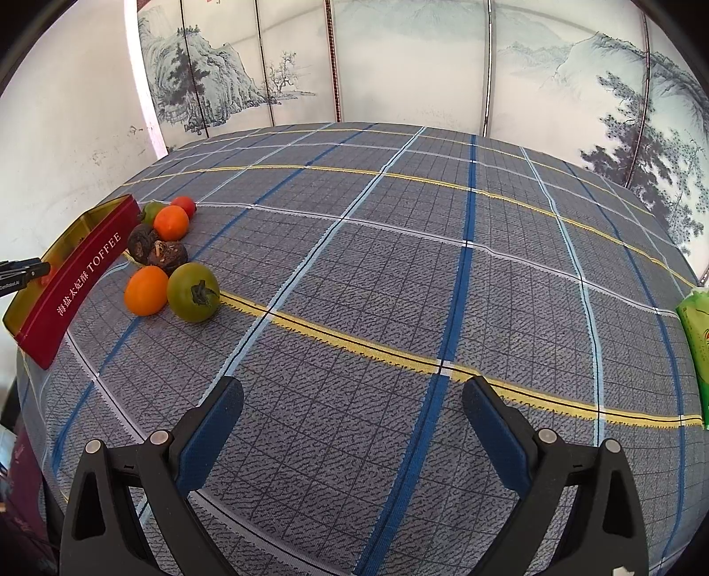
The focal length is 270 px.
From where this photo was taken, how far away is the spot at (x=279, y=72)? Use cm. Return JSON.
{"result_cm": 81.8}
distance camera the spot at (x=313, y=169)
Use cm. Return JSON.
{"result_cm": 31.4}
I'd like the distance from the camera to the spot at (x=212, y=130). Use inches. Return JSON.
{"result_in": 46.5}
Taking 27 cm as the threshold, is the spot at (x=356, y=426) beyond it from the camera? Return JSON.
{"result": false}
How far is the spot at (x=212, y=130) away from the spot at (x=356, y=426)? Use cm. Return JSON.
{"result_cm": 168.8}
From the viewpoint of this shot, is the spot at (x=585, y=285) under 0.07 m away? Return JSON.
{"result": false}
